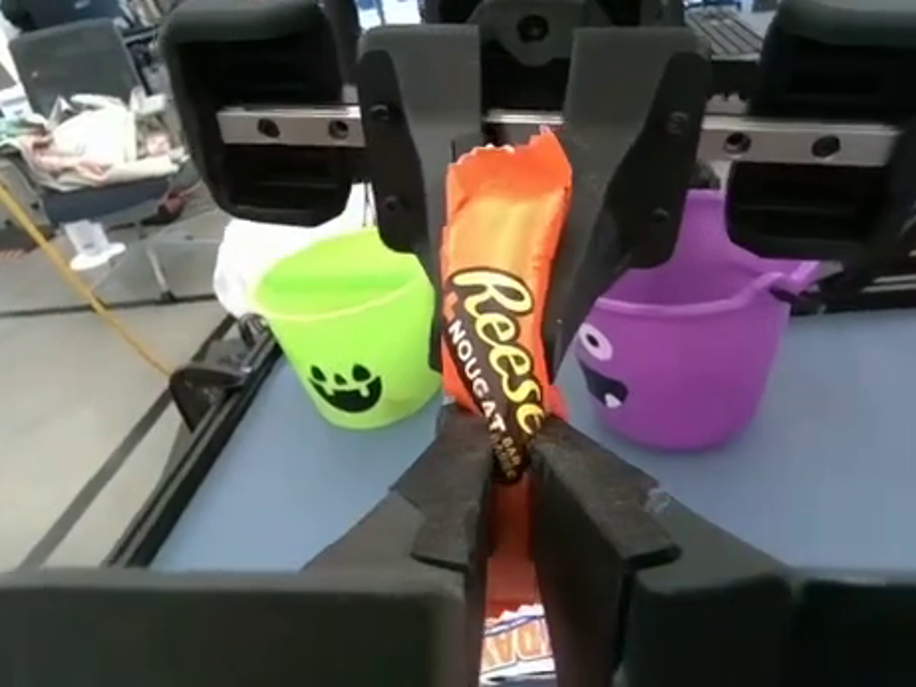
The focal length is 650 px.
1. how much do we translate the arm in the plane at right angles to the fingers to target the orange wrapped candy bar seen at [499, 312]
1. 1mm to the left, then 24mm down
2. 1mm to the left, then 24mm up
2. 1mm to the left, then 24mm up
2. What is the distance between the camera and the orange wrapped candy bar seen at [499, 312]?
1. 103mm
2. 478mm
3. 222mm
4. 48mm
1. 103mm
